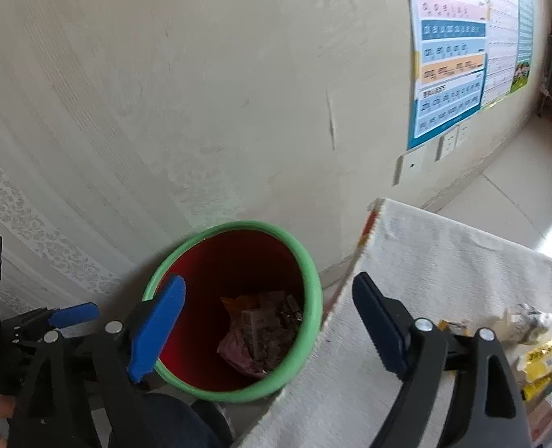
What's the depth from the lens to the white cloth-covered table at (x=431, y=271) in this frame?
About 26.0 centimeters.

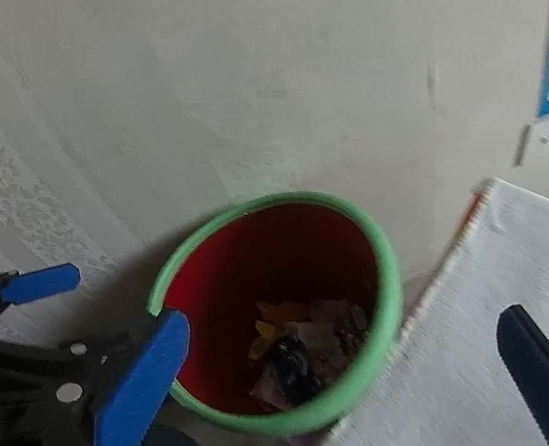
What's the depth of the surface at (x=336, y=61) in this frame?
About 33.7 centimeters.

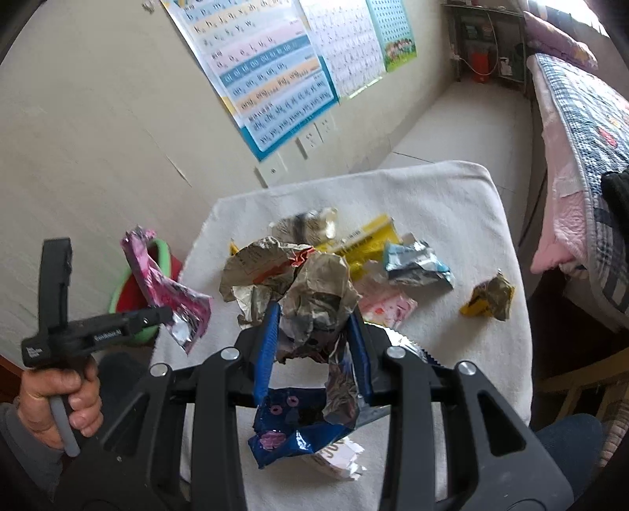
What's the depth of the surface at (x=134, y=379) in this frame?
About 27.4 centimeters.

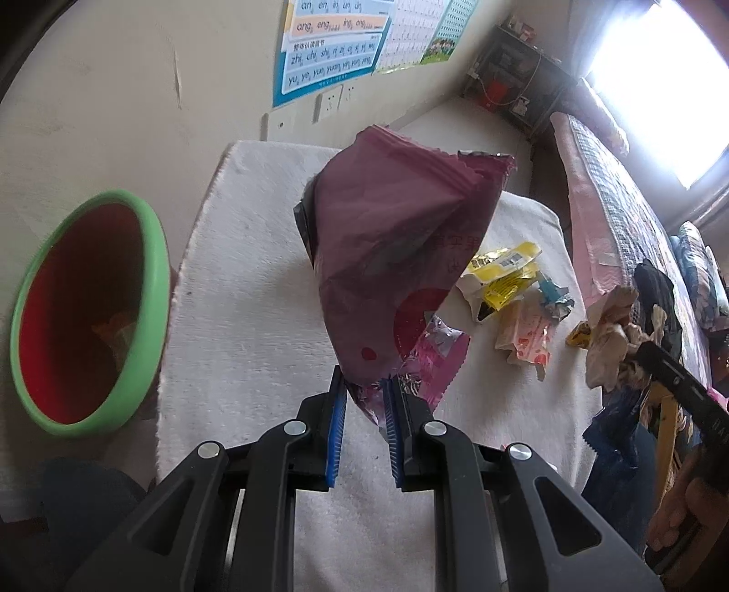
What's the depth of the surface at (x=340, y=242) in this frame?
About 8.1 centimeters.

